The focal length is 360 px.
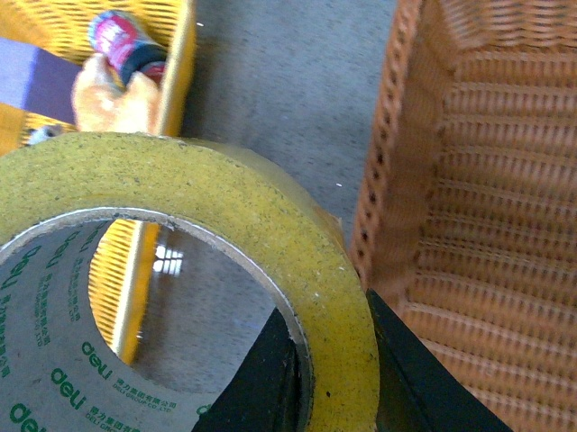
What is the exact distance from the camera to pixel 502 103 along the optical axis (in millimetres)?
228

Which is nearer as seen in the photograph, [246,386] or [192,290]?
[246,386]

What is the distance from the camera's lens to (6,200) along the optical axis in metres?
0.073

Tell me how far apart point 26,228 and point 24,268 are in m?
0.023

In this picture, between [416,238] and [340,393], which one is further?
[416,238]

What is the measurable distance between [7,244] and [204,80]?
0.946 feet

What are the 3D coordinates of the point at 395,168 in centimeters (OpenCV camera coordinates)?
(6.2, -3.0, 20.8)

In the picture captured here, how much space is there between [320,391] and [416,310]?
0.182 metres

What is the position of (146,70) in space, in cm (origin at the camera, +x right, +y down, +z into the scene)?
(-11.5, -12.0, 28.6)

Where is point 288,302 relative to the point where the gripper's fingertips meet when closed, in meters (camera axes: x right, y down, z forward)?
(-0.008, -0.005, -0.025)

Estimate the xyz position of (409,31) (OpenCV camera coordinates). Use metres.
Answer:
(0.068, -0.106, 0.200)

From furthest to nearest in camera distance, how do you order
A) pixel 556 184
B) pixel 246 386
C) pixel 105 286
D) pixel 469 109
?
pixel 105 286 > pixel 469 109 > pixel 556 184 > pixel 246 386

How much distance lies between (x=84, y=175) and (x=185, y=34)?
0.249 metres

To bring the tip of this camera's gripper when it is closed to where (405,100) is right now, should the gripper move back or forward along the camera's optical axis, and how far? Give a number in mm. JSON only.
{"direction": "forward", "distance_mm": 105}

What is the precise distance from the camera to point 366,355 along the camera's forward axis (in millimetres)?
78

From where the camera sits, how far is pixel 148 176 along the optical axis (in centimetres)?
7.2

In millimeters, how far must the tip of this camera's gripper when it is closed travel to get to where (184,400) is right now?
69

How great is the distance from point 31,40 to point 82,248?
1.384ft

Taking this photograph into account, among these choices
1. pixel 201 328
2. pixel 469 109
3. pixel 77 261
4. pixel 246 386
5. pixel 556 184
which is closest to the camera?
pixel 246 386

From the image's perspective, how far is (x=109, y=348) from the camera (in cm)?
12.9

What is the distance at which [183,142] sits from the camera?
72 mm

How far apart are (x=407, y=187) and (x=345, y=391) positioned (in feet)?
0.546

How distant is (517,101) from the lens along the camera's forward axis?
8.84 inches

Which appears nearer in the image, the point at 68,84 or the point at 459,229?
the point at 459,229

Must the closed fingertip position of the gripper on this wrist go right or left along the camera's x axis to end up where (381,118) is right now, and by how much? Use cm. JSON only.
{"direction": "right", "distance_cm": 4.5}

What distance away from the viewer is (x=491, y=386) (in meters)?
0.221

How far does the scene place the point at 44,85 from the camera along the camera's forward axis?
331mm
